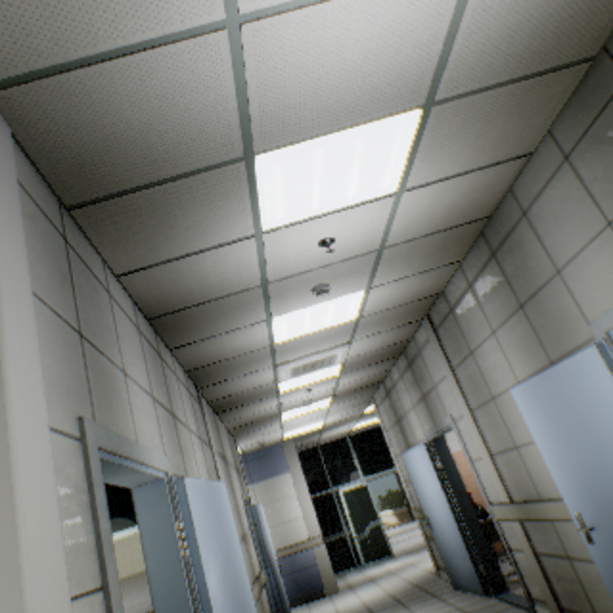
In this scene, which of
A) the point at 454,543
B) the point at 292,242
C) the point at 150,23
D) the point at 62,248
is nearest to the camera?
the point at 150,23

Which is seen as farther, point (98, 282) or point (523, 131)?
point (523, 131)

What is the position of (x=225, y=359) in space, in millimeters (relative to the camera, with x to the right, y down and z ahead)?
(-921, 528, 6907)

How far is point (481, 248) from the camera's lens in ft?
18.9

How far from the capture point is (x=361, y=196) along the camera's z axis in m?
4.04

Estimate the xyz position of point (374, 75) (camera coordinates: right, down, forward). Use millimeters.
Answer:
(322, -1099, 2803)

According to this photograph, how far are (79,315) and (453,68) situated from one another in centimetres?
217

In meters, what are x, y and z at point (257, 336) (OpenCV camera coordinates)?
(-0.52, 0.26, 6.41)

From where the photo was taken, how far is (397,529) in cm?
2925

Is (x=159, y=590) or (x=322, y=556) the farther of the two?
(x=322, y=556)

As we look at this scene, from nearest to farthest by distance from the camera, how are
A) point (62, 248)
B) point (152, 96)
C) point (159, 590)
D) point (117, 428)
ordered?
1. point (152, 96)
2. point (62, 248)
3. point (117, 428)
4. point (159, 590)

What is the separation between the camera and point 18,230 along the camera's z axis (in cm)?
210

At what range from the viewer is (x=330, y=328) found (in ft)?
23.2

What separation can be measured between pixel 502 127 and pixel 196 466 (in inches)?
150

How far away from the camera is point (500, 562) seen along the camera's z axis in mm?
12234

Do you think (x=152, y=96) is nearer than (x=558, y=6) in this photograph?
Yes

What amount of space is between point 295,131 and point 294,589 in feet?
46.2

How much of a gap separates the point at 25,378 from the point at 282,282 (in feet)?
11.0

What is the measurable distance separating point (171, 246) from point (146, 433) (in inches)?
43.9

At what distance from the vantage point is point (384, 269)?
5.68 metres

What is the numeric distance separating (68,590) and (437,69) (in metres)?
2.62

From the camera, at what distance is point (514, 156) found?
4245 millimetres

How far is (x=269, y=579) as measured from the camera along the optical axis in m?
11.4
